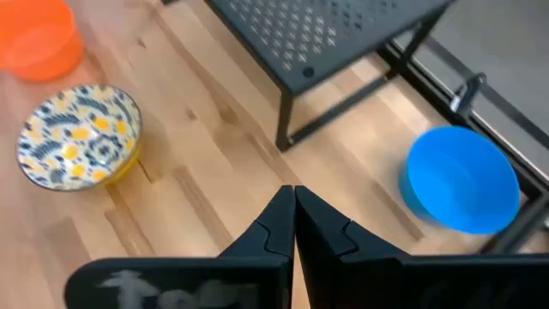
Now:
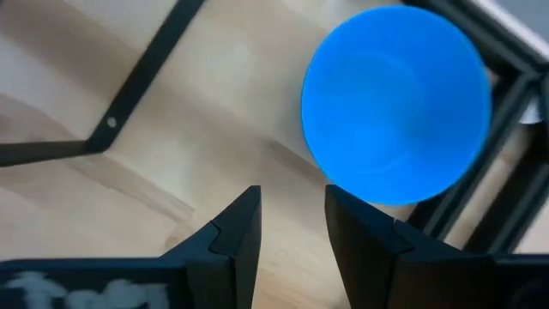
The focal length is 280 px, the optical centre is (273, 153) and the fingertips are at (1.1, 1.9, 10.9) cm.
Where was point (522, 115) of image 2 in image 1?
[543, 221]
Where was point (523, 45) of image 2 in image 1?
[537, 173]
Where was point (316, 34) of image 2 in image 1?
[412, 136]
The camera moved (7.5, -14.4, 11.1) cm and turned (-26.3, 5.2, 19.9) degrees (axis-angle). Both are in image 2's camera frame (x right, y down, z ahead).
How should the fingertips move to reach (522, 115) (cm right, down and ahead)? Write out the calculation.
Match in image 1: (543, 221)
Lens distortion: small
Without the rotation = (543, 221) rotated by (26.3, -5.2, -19.9) degrees = (499, 1)
Shift in y = 1 - 115 = -114 px
Pixels from centre = 1 - 153 = -152 px
Depth = (focal length * move down - pixels from centre * move ahead) / shift = (280 * (-14.4) - (-152) * 11.1) / (-114) = (-4032 - (-1687.2)) / (-114) = -2344.8 / (-114) = 20.6 cm
Right of the camera ~ 18.6 cm
Down from the camera ~ -2.8 cm
Offset = (right, down, depth) - fingertips = (18.6, -2.8, 20.6) - (1.1, 1.9, 10.9) = (17.5, -4.7, 9.7) cm
Between the fingers? no
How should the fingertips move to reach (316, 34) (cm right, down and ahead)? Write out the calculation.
Match in image 1: (412, 136)
Lens distortion: small
Without the rotation = (412, 136) rotated by (26.3, -5.2, -19.9) degrees = (364, -54)
Shift in y = -54 - 34 = -88 px
Pixels from centre = -54 - 153 = -207 px
Depth = (focal length * move down - pixels from centre * move ahead) / shift = (280 * (-14.4) - (-207) * 11.1) / (-88) = (-4032 - (-2297.7)) / (-88) = -1734.3 / (-88) = 19.7 cm
Right of the camera = (x - centre x) * depth / focal length = (316 - 273) * 19.7 / 280 = 3.0 cm
Down from the camera = (y - centre y) * depth / focal length = (34 - 153) * 19.7 / 280 = -8.4 cm
Offset = (right, down, depth) - fingertips = (3.0, -8.4, 19.7) - (1.1, 1.9, 10.9) = (1.9, -10.3, 8.8) cm
Between the fingers? no
